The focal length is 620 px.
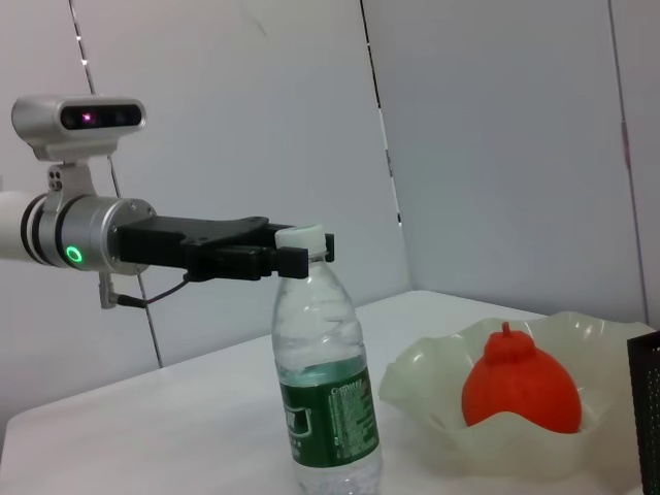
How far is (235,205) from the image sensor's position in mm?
868

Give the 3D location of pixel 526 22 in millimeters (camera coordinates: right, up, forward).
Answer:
(206, 247, 684)

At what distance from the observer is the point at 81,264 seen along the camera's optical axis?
0.45 meters

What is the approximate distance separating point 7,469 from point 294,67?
23.80 inches

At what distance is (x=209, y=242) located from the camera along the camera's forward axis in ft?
1.30

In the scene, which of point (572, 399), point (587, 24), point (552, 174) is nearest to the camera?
point (572, 399)

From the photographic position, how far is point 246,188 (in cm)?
87.3

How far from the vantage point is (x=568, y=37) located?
2.112 ft

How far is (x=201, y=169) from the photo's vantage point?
0.84 m

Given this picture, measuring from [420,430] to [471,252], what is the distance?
39.8 centimetres

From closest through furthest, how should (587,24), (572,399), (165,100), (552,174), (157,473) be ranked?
(572,399) → (157,473) → (587,24) → (552,174) → (165,100)

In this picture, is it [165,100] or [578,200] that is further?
[165,100]

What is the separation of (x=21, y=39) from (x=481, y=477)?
2.271 ft

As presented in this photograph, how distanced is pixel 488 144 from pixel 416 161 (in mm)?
151

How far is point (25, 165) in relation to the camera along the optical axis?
2.471 ft

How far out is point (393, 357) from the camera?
27.35 inches

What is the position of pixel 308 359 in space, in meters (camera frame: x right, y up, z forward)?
(-0.017, -0.068, 0.385)

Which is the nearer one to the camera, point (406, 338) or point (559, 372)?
point (559, 372)

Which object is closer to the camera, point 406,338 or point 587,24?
point 587,24

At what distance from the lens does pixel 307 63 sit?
89.4cm

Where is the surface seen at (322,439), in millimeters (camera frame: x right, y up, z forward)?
(-9, -118, 388)

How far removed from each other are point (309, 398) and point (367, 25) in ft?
2.27

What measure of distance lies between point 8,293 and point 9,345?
0.209 feet
